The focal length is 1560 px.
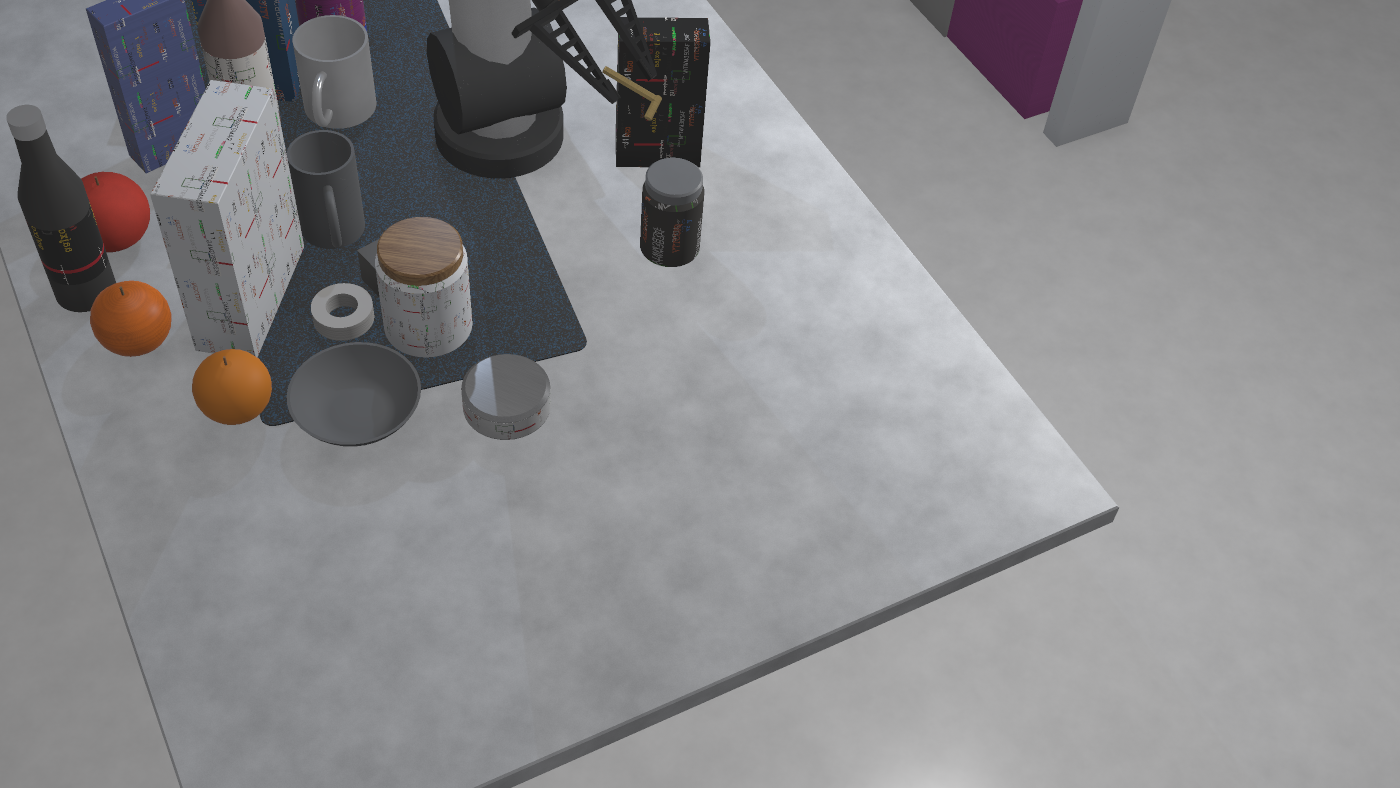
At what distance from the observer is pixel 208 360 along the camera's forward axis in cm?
145.8

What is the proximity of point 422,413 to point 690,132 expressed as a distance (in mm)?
448

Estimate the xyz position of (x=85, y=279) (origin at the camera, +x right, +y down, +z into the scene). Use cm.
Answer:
(-60.4, -11.3, 153.8)

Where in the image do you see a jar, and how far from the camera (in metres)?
(672, 212), 1.587 metres

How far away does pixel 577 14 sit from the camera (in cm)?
191.7

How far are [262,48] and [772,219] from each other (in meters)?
0.57

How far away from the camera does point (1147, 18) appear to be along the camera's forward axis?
3.01 meters

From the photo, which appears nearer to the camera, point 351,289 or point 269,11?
point 351,289

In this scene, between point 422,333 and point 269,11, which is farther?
point 269,11

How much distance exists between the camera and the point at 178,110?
1670mm

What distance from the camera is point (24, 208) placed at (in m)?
1.47

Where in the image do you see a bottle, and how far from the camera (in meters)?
[58, 215], 1.467 meters

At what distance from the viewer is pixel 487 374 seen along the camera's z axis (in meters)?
1.50

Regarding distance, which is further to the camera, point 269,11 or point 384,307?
point 269,11

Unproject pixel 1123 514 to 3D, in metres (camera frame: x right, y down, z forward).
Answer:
(0.707, 0.201, 2.612)

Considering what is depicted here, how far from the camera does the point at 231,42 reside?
1628 millimetres

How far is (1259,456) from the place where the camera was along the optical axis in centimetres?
270.8

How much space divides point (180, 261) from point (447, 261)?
0.797ft

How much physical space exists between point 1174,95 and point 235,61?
2.26 metres
